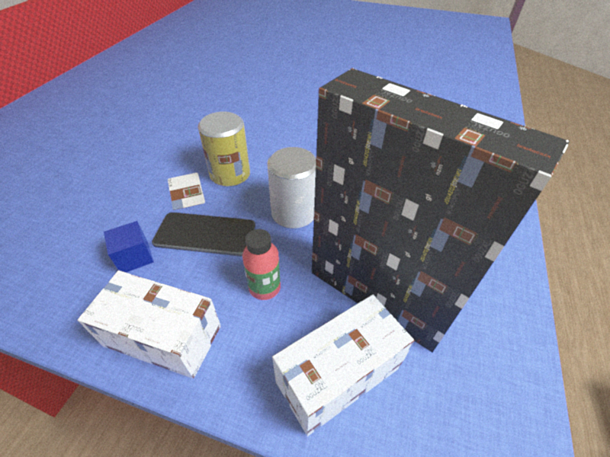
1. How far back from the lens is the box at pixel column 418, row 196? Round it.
31cm
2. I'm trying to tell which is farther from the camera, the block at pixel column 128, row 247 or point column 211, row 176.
point column 211, row 176
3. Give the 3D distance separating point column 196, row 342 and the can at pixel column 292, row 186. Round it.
24cm
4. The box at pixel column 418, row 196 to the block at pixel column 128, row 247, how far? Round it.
38cm
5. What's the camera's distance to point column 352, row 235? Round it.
40cm
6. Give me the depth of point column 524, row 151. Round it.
25cm
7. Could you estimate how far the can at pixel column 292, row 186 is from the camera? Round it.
50cm
